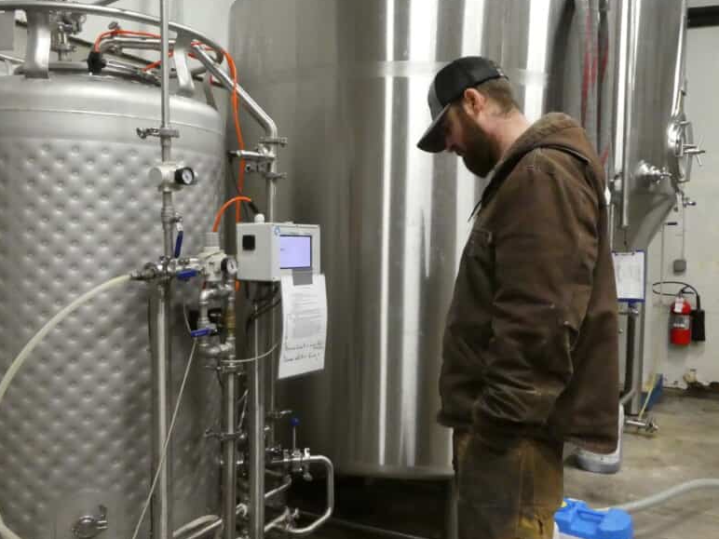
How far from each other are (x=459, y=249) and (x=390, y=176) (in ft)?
0.93

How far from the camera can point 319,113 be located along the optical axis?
1.84 meters

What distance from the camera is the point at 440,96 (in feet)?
4.40

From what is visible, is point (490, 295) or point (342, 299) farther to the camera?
point (342, 299)

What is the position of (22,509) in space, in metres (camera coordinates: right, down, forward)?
(-0.63, 0.45, 1.22)

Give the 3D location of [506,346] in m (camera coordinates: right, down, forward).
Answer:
(0.25, 0.13, 1.13)

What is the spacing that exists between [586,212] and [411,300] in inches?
28.7

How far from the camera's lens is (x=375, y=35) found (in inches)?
69.5

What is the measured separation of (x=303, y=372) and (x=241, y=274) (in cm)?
27

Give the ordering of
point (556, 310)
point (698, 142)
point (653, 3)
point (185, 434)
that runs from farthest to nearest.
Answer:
point (698, 142) → point (653, 3) → point (185, 434) → point (556, 310)

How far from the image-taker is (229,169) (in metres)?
2.02

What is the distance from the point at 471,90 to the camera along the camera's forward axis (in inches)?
51.9

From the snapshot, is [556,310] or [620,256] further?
[620,256]

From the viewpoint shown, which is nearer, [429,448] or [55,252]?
[55,252]

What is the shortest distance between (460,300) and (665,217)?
7.88 ft

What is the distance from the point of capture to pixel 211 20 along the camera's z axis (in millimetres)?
2571

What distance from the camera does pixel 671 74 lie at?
9.08 feet

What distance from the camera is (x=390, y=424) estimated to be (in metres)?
1.82

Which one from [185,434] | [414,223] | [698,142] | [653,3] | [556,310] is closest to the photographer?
[556,310]

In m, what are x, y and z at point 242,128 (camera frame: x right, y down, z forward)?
(-0.37, -0.44, 2.02)

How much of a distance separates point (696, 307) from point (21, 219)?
4.47 m

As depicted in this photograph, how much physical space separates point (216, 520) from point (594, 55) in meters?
1.71

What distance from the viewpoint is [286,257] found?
1440 millimetres
